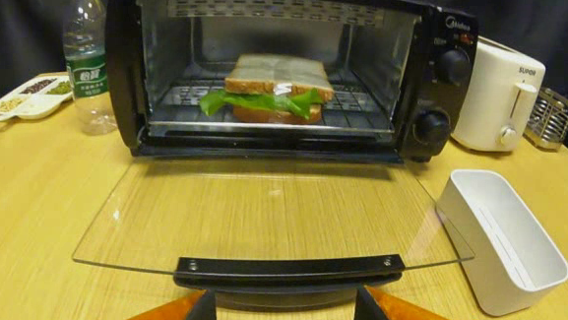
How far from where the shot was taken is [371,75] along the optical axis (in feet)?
1.14

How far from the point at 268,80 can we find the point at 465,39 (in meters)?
0.19

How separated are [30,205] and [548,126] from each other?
692 millimetres

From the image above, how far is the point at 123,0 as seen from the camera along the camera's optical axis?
0.649 ft

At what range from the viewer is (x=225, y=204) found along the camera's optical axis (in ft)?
0.86

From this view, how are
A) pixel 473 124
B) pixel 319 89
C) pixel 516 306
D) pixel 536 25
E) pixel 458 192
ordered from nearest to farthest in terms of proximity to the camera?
pixel 516 306
pixel 458 192
pixel 319 89
pixel 473 124
pixel 536 25

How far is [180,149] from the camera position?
290mm

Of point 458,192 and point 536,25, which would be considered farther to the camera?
point 536,25

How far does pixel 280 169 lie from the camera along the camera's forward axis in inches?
12.21

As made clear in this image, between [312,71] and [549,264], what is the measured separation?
308mm

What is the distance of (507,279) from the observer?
0.501 feet

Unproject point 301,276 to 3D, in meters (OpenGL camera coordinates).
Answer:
(0.009, -0.072, -0.162)

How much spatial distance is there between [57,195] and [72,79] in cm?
15.3

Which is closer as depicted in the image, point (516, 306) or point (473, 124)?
point (516, 306)

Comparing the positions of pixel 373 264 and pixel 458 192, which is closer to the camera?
pixel 373 264

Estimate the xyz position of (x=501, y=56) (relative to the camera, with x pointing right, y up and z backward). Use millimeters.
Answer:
(248, 135, -280)

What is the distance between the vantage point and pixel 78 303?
160 mm

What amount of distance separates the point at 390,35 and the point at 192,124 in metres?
0.22

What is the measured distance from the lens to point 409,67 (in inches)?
10.28

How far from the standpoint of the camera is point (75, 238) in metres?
0.21

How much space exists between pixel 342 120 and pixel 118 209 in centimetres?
23.0

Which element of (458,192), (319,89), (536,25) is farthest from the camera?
(536,25)

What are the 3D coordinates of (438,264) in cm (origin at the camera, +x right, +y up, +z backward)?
(12.2, -9.4, -21.5)
